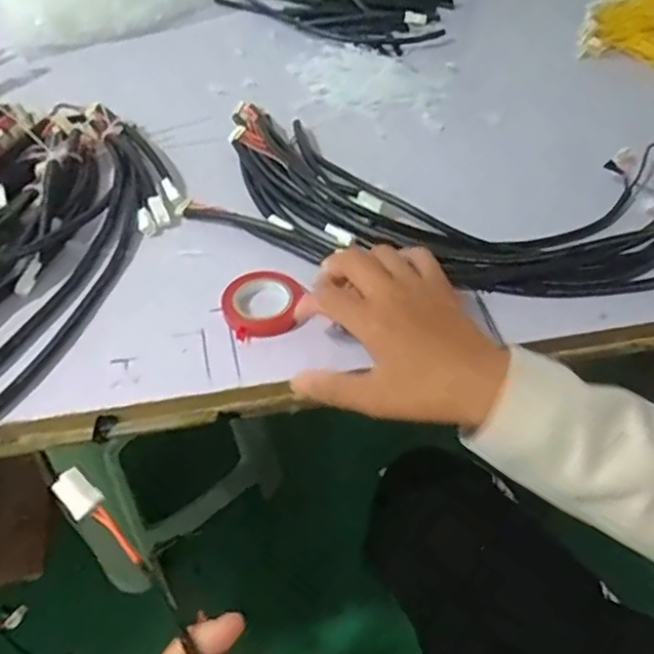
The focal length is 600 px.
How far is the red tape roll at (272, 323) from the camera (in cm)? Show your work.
Edges: (221, 294), (304, 294)
True size ≈ 6.2 cm
Apparent size = 304 - 221 = 83 px
Depth = focal length × true size / apparent size = 600 × 6.2 / 83 = 44.8 cm
